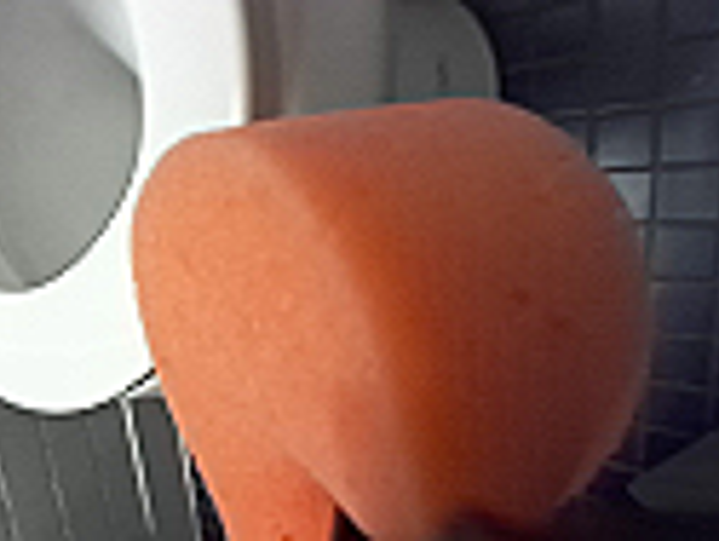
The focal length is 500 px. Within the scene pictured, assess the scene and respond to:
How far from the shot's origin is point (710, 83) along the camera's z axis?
0.437m

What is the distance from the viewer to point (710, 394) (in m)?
0.489

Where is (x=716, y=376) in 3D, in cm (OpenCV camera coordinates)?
(31.9, 9.6, 48.4)

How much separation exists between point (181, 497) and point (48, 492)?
0.290 metres

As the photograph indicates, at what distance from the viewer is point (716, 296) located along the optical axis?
0.471m

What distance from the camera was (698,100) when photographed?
443mm

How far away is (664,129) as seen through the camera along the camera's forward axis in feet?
1.508

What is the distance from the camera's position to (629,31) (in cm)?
45.6

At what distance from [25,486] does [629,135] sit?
0.978 metres

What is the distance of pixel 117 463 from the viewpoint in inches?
36.43

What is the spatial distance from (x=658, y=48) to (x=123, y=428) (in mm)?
995

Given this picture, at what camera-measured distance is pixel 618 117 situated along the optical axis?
1.557 ft

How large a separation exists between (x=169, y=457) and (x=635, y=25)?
103.1 cm

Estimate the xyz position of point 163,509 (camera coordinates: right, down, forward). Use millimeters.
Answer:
(-406, 497, 1001)

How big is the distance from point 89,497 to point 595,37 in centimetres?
102.8

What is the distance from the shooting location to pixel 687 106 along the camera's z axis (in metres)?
0.448

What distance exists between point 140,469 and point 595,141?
0.956 meters

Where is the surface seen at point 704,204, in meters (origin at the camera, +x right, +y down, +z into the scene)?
(0.292, -0.056, 0.458)
